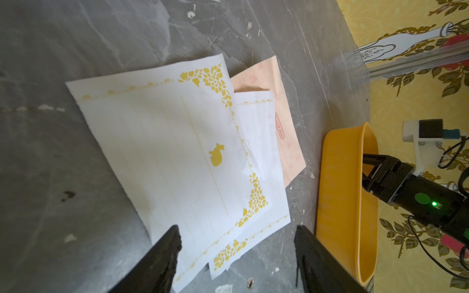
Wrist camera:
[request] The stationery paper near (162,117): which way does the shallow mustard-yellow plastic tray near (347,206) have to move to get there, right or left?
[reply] left
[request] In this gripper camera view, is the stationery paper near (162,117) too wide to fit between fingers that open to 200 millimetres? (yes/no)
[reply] no
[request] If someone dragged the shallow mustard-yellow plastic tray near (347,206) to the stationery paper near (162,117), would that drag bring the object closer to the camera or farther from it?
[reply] closer
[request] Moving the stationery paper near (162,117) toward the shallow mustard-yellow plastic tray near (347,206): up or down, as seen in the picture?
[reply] down
